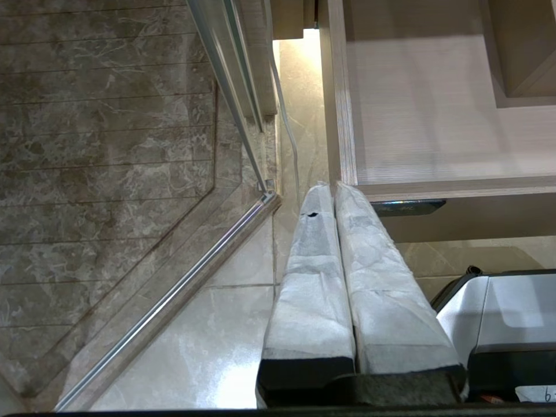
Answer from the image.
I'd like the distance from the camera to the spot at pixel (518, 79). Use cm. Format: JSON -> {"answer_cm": 47.6}
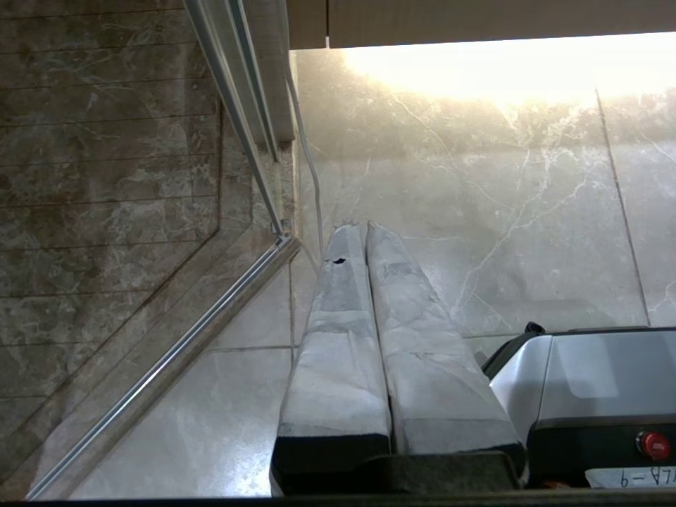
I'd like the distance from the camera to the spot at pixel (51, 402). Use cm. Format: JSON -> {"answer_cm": 66.3}
